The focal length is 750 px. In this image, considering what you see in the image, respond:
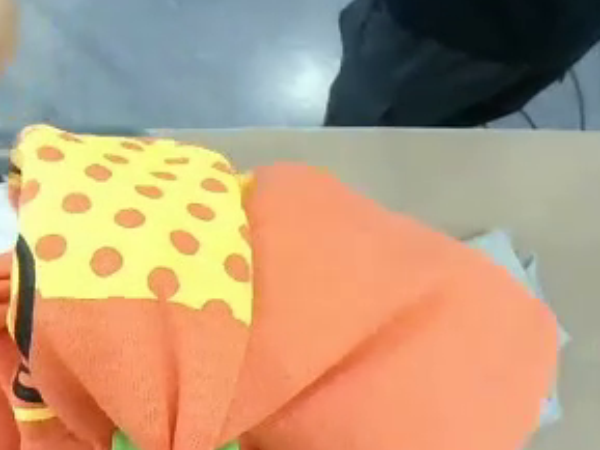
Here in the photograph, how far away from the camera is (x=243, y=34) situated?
167.5cm

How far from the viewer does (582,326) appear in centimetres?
69.3

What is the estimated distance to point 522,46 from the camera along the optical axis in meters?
0.780

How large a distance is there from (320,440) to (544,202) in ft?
2.067

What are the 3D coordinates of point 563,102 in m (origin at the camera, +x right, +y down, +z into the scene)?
(0.640, -0.290, 1.718)

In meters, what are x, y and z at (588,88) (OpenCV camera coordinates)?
(0.714, -0.330, 1.732)

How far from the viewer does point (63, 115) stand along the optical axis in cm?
160.2

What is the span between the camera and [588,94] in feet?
5.667

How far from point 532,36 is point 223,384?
72.0 centimetres

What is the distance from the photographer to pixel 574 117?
5.616 ft

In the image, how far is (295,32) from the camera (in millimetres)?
1685

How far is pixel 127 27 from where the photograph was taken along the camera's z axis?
166.0 centimetres

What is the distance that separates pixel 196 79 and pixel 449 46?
3.043 feet

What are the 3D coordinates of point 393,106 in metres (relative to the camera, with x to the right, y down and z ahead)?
(0.128, -0.158, 0.997)

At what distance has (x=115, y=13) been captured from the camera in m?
1.666
